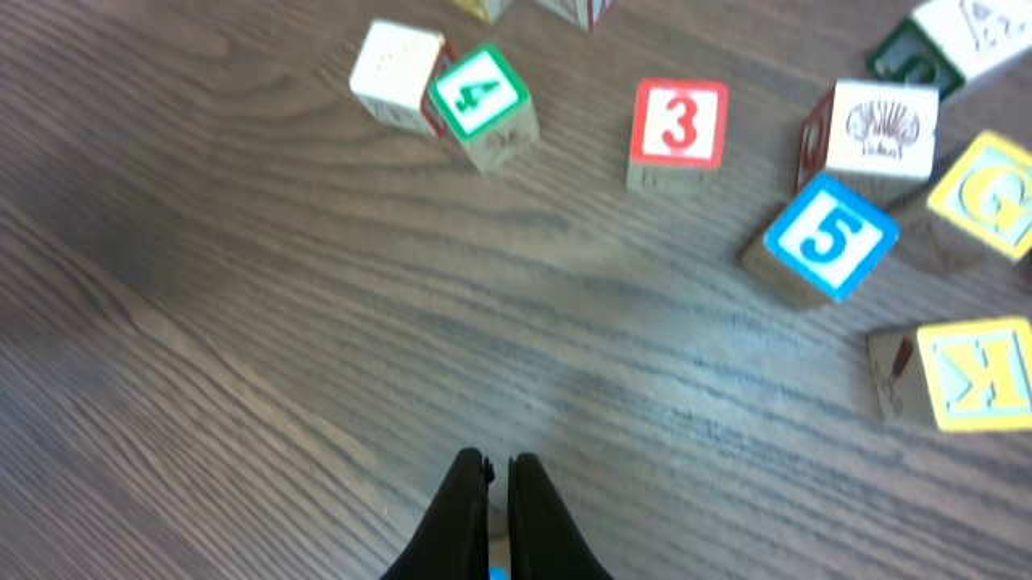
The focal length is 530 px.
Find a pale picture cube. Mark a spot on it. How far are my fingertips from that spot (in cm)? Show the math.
Where the fingertips would meet: pixel (510, 480), depth ≈ 9.5 cm
Pale picture cube: pixel (478, 94), depth ≈ 18.8 cm
Forward = object depth - fingertip depth = 18.8 - 9.5 = 9.3 cm
Right of the fingertips ≈ -1.2 cm
Down from the fingertips ≈ -10.5 cm
Straight-line distance = √(forward² + right² + down²) = √(9.3² + (-1.2)² + (-10.5)²) = 14.1 cm
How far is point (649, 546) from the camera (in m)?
0.183
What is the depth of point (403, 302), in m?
0.213
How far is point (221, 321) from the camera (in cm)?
22.6
